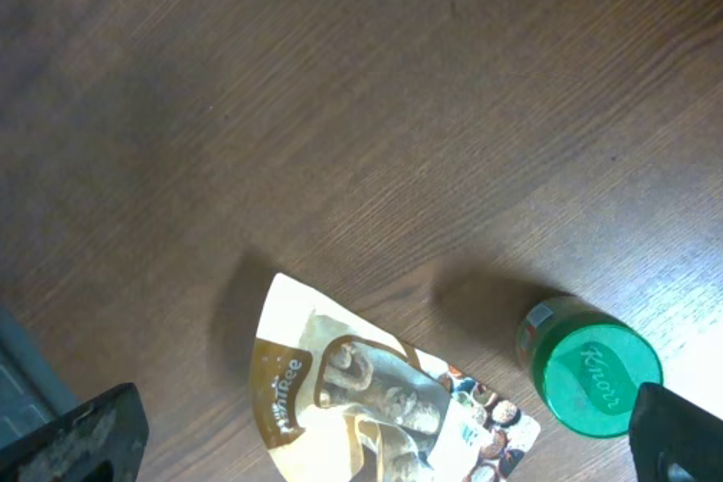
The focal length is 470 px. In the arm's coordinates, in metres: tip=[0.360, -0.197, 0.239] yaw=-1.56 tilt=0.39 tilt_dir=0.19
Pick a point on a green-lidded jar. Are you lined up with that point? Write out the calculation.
Green-lidded jar: at (590, 360)
Spot straight below the gripper: (418, 269)
Offset right in the picture: about 0.097 m
Offset up in the picture: about -0.039 m
Picture right, in the arm's axes = (cos(yaw), sin(yaw)) = (cos(-1.56), sin(-1.56)) = (0.011, -1.000)
Picture up, in the arm's axes = (-sin(yaw), cos(yaw)) = (1.000, 0.011)
Move = offset right * picture right + offset up * picture up = 0.097 * (0.011, -1.000) + (-0.039) * (1.000, 0.011) = (-0.038, -0.097) m
New position = tip + move = (0.360, -0.197) + (-0.038, -0.097) = (0.322, -0.294) m
Length of the move = sqrt((-0.038)^2 + (-0.097)^2) = 0.104 m
Lined up (within 0.02 m)? 0.104 >= 0.02, so no
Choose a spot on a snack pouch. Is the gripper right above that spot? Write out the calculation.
Snack pouch: at (350, 390)
Spot straight below the gripper: (418, 269)
Offset right in the picture: about -0.044 m
Offset up in the picture: about -0.079 m
Picture right, in the arm's axes = (cos(yaw), sin(yaw)) = (cos(-1.56), sin(-1.56)) = (0.011, -1.000)
Picture up, in the arm's axes = (-sin(yaw), cos(yaw)) = (1.000, 0.011)
Move = offset right * picture right + offset up * picture up = -0.044 * (0.011, -1.000) + (-0.079) * (1.000, 0.011) = (-0.079, 0.043) m
New position = tip + move = (0.360, -0.197) + (-0.079, 0.043) = (0.281, -0.154) m
Length of the move = sqrt((-0.079)^2 + 0.043^2) = 0.090 m
Lined up (within 0.02 m)? 0.090 >= 0.02, so no
